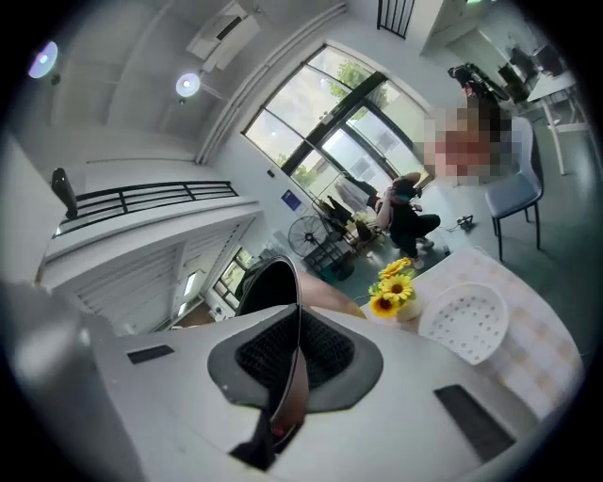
Query: Estimate the distance from the camera to the sunflowers @ (394, 282).
Result: 0.37 m
Query: If I'm looking through this camera, how far away is the point at (394, 160)?
Result: 2.66 m
Query: For this image, determine the depth of the point at (362, 204).
Result: 2.69 m
Query: Work out which of the point at (378, 191) and the point at (247, 250) is closer to the camera.
Result: the point at (378, 191)
Query: Is it the point at (211, 295) or the point at (362, 253) that's closer to the camera?
Result: the point at (362, 253)
Query: From this vantage point, how far off is the point at (234, 121)?
Result: 3.09 m
